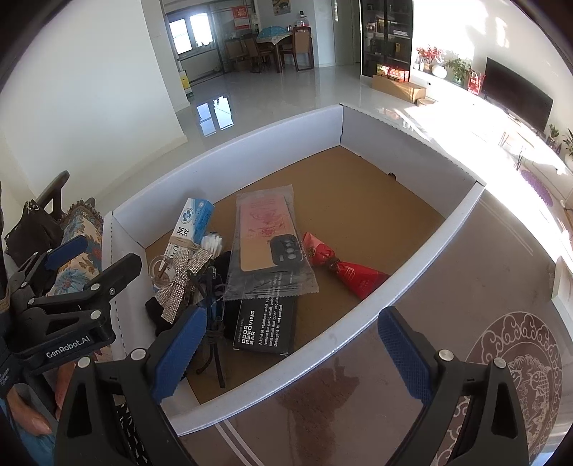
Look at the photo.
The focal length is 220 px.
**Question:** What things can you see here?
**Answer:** I can see a white-sided box holding a red wrapper, a clear plastic bag, a black rectangular item, a blue and white packet and some dark cords, with a room with plants and a television behind it.

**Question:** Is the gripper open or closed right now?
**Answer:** The gripper is open, with its two blue-tipped fingers spread apart.

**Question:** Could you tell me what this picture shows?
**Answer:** A gripper with blue fingertips is held over an open white-sided box of assorted items on the floor of a bright, tiled home.

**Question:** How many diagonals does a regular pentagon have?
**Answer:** A regular pentagon has five diagonals.

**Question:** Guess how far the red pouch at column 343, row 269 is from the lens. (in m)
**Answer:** 0.27 meters

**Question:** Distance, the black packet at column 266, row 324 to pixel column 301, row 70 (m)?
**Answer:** 4.37 meters

